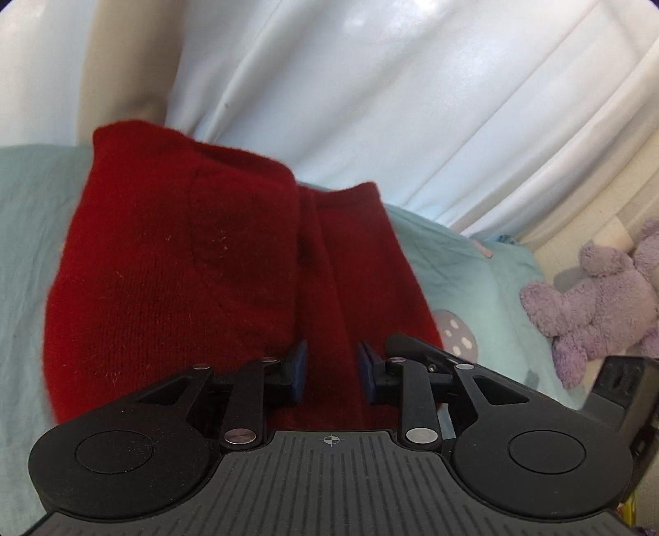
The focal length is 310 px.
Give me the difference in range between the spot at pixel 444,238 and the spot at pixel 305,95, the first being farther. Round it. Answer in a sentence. Compared with the spot at pixel 305,95, the spot at pixel 444,238 is farther from the lens by 8in.
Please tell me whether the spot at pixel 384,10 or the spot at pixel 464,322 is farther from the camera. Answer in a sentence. When the spot at pixel 384,10 and the spot at pixel 464,322 are compared by camera distance, the farther is the spot at pixel 464,322.
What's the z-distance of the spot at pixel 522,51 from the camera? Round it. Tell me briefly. The spot at pixel 522,51 is at a depth of 9in.
